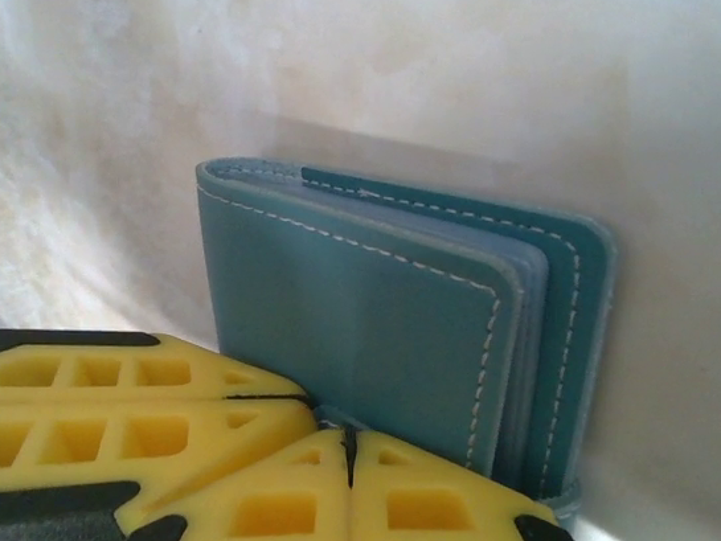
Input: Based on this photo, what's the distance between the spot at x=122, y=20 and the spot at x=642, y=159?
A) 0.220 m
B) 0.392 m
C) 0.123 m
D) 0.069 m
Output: C
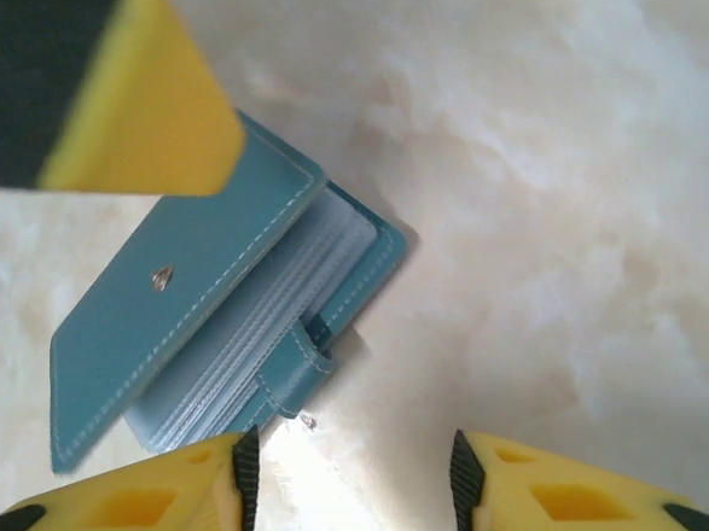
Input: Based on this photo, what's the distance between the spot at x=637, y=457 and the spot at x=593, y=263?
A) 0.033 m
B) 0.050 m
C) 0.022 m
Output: B
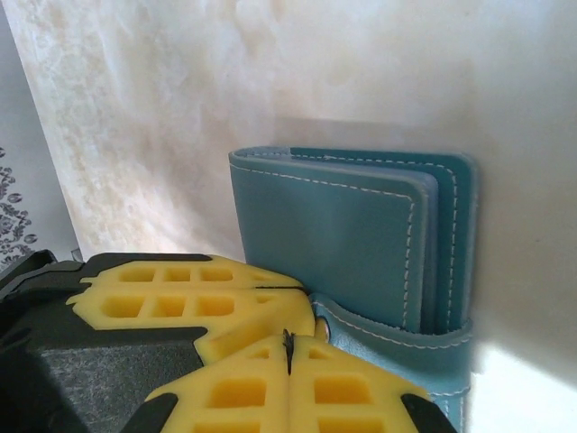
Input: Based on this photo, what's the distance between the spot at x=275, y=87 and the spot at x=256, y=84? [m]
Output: 0.010 m.
